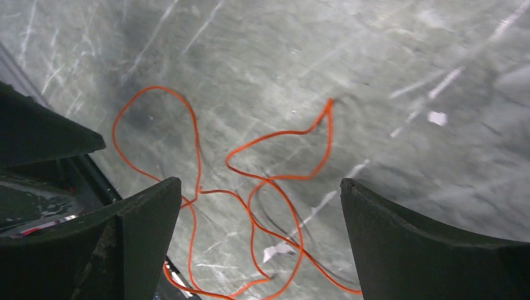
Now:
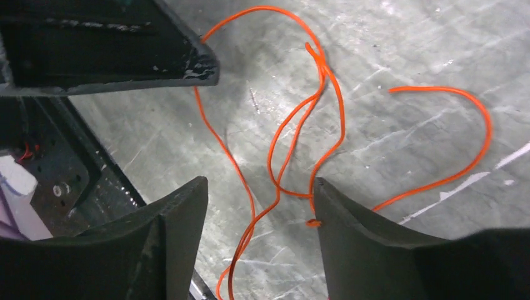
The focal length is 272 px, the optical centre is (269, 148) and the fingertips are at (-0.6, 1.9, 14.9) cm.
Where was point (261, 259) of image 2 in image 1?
[218, 264]
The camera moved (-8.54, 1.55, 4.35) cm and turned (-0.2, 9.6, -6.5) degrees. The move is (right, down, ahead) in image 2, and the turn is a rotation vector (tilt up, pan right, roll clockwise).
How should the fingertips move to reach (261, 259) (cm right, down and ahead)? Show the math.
Match in image 1: (218, 264)
Lens distortion: small
With the camera's turn undone = (218, 264) rotated by (0.2, -9.6, 6.5) degrees = (155, 259)
Shift in x = 155 - 261 = -106 px
Pixels from centre = 155 - 269 = -114 px
Depth = (focal length · move right - pixels from centre · move ahead) / shift = (272 · (-8.54) - (-114) · 4.35) / (-106) = (-2322.88 - (-495.9)) / (-106) = -1826.98 / (-106) = 17.2 cm
Right of the camera = (x - centre x) · depth / focal length = (261 - 269) · 17.2 / 272 = -0.5 cm
Down from the camera = (y - centre y) · depth / focal length = (259 - 148) · 17.2 / 272 = 7.0 cm
From the fingertips = (right, down, depth) - fingertips = (-0.5, 7.0, 17.2) - (-0.6, 1.9, 14.9) = (0.1, 5.1, 2.3) cm
Would the fingertips close on that exact spot? no
